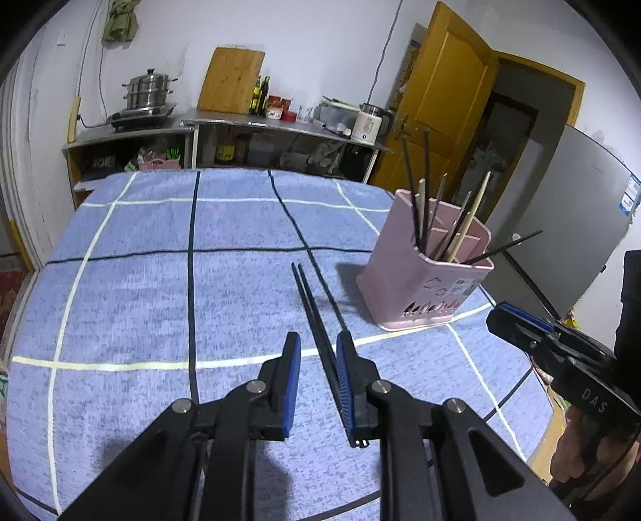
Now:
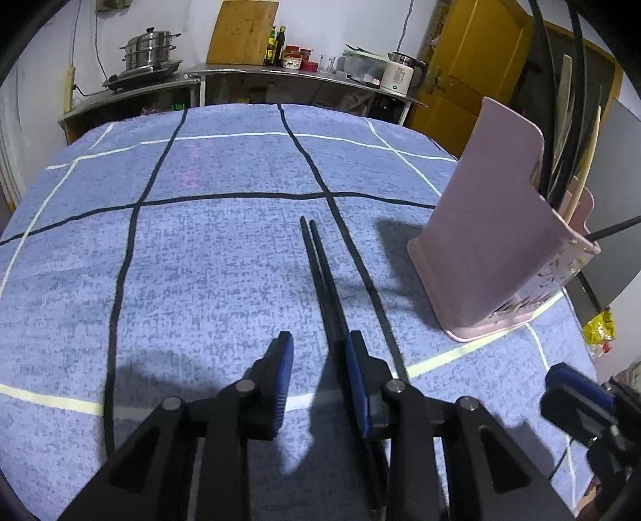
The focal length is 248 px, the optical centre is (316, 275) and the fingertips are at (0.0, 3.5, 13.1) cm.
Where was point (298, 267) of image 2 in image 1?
[292, 291]
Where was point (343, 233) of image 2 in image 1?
[317, 272]
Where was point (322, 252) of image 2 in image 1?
[306, 282]
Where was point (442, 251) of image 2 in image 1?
[374, 279]
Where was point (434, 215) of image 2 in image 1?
[371, 256]
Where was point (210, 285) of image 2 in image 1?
[247, 299]
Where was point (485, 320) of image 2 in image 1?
[402, 317]
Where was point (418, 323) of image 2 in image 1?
[360, 319]
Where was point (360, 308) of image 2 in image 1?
[327, 311]
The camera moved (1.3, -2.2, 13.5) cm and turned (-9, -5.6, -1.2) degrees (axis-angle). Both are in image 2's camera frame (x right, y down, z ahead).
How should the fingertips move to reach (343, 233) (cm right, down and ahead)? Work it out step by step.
In image 1: (317, 272)
Lens distortion: small
Without the rotation = (317, 272) rotated by (9, 5.6, 1.2) degrees = (342, 233)
Shift in x = 342 − 343 = -1 px, too small to triangulate
Estimated depth ≈ 18.5 cm
Right of the camera = (x − centre x) × depth / focal length = (343 − 316) × 18.5 / 248 = 2.0 cm
Down from the camera = (y − centre y) × depth / focal length = (233 − 275) × 18.5 / 248 = -3.1 cm
From the fingertips = (right, down, depth) − fingertips = (2.0, -3.1, 18.5) − (0.0, 3.5, 13.1) = (2.0, -6.6, 5.4) cm
Between the fingers? no
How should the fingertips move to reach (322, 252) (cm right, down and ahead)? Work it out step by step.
In image 1: (306, 282)
Lens distortion: small
Without the rotation = (306, 282) rotated by (9, 5.6, 1.2) degrees = (331, 243)
Shift in x = 331 − 322 = 9 px, too small to triangulate
Estimated depth ≈ 16.9 cm
Right of the camera = (x − centre x) × depth / focal length = (322 − 316) × 16.9 / 248 = 0.4 cm
Down from the camera = (y − centre y) × depth / focal length = (252 − 275) × 16.9 / 248 = -1.6 cm
From the fingertips = (right, down, depth) − fingertips = (0.4, -1.6, 16.9) − (0.0, 3.5, 13.1) = (0.4, -5.1, 3.8) cm
Between the fingers? no
